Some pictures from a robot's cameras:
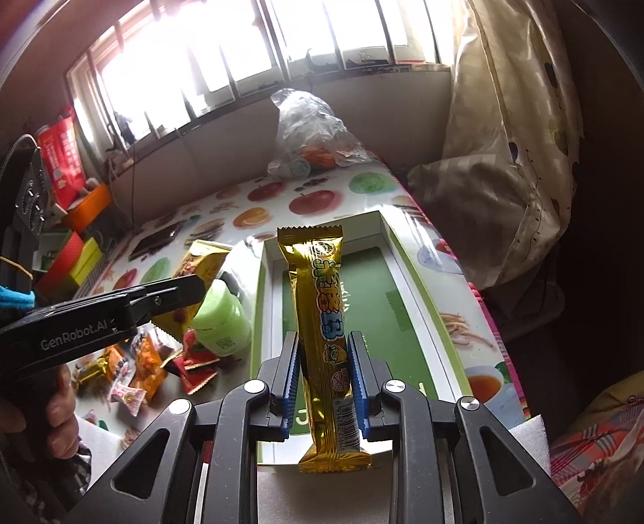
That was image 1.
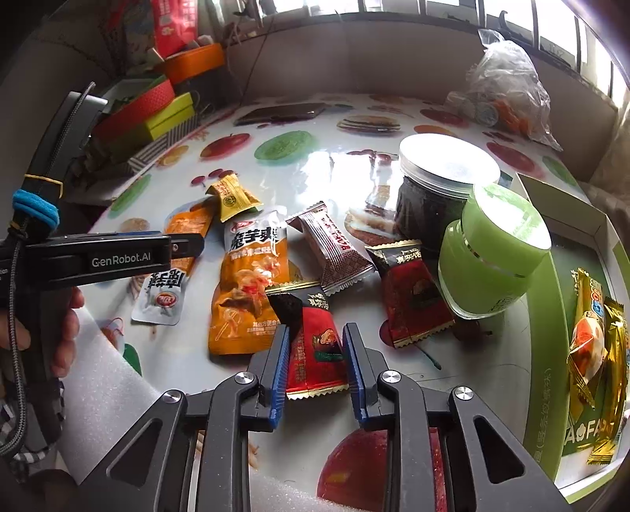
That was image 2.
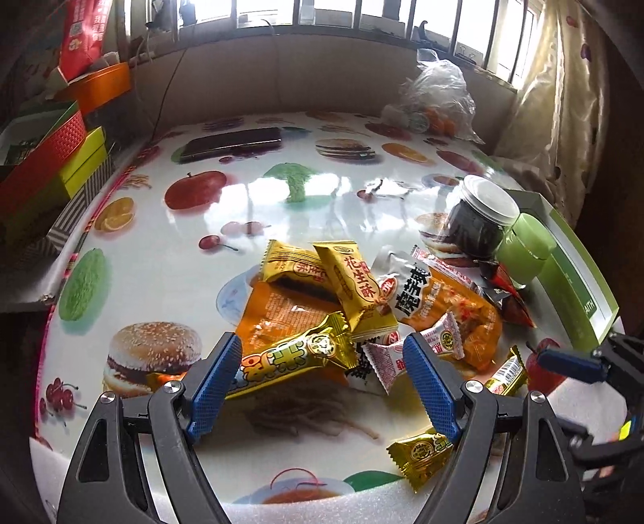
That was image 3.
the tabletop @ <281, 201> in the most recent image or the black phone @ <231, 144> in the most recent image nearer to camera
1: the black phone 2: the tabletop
2
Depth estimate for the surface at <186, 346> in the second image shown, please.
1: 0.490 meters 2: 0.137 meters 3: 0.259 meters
2
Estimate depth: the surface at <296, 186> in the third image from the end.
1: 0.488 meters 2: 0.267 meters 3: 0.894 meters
1
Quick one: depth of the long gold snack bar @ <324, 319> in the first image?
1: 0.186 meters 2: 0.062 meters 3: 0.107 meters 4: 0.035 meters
3
